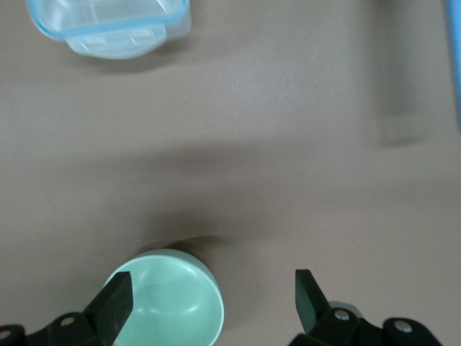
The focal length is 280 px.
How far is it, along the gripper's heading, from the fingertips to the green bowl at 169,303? About 16.4 centimetres, forward only.
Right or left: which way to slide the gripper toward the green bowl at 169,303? Should be left.
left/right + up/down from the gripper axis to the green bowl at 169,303 Move the gripper 6.5 centimetres to the left and 11.8 centimetres down.
